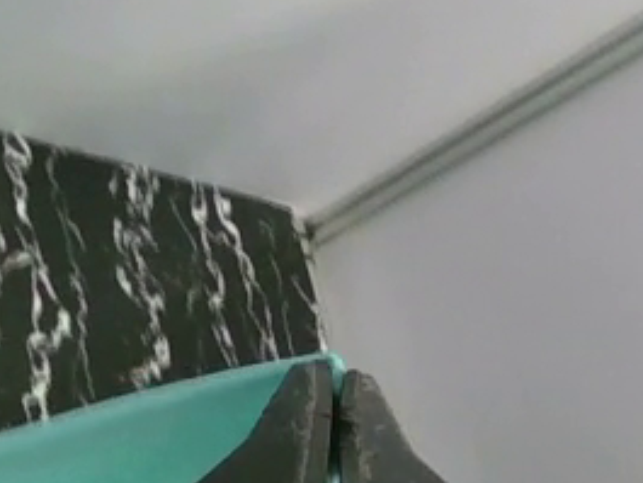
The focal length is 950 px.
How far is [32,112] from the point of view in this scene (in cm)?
85.8

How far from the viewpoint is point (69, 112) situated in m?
0.871

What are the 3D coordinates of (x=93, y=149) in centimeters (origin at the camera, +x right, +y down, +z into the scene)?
(-22.3, -9.0, 93.7)

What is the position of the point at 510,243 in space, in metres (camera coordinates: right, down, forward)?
(0.208, 0.003, 1.031)

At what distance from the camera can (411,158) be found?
43.65 inches

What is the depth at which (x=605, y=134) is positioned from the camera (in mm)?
978

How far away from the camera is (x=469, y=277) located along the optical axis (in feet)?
3.469

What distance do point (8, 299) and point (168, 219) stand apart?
0.226 meters

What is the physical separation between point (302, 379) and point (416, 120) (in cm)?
92.1

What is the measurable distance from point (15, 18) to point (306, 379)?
677 millimetres

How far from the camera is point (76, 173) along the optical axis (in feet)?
2.996

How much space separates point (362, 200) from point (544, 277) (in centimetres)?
25.7

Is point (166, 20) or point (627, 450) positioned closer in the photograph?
point (166, 20)

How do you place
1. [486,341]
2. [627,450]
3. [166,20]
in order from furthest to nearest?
[486,341], [627,450], [166,20]

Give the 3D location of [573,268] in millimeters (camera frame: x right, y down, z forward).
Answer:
(264, 28, 979)

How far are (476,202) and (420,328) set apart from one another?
0.520 ft

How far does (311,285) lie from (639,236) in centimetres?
37.8

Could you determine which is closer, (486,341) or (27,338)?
(27,338)

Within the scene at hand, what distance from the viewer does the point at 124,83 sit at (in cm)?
84.8

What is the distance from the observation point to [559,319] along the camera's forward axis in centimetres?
98.1

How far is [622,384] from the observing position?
929 mm

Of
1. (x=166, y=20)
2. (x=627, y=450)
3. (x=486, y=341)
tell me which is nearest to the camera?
(x=166, y=20)

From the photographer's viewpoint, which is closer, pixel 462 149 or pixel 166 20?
pixel 166 20
